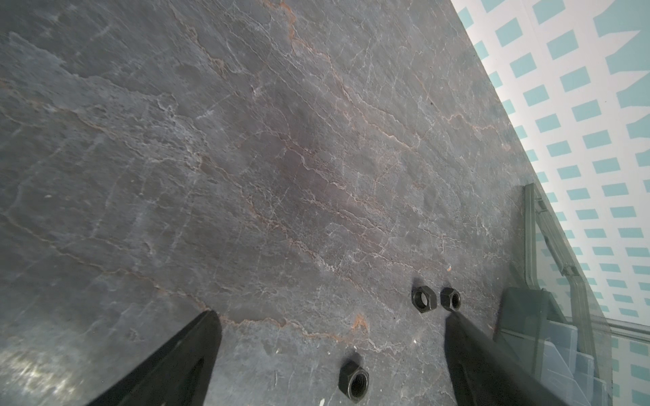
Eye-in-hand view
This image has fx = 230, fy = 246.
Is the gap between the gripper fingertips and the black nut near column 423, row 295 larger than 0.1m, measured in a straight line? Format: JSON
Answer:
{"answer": true}
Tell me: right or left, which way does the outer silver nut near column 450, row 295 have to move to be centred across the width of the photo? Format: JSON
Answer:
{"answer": "left"}
